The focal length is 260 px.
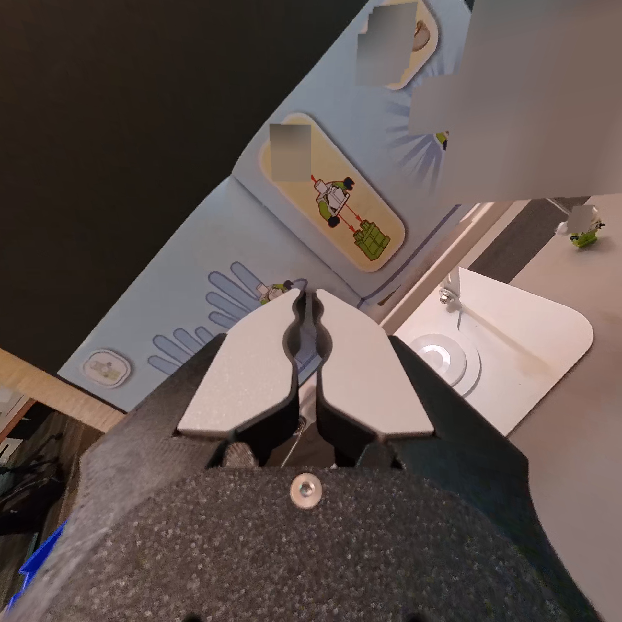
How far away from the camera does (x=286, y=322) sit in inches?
3.94

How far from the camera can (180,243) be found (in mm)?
127

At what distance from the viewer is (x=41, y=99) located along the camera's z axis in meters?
0.106

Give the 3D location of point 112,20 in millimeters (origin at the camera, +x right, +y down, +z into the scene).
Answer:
(-80, -116, 105)

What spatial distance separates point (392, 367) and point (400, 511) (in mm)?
41

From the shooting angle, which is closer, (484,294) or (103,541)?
(103,541)

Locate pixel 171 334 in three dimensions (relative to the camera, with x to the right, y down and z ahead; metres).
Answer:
(-0.074, 0.013, 0.138)

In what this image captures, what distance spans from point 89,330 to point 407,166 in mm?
184

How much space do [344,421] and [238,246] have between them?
99mm

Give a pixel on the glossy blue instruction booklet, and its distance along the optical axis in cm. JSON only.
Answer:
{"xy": [215, 256], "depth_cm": 13.0}

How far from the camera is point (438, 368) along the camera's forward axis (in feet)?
0.891

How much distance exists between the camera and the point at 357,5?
11.9 cm

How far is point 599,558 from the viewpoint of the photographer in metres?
0.169

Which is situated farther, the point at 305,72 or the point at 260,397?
the point at 305,72

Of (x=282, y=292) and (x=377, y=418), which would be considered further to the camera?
(x=282, y=292)

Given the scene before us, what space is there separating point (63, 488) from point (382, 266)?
346.0cm

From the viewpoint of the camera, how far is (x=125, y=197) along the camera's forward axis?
11.9 centimetres

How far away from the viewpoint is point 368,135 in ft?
0.430
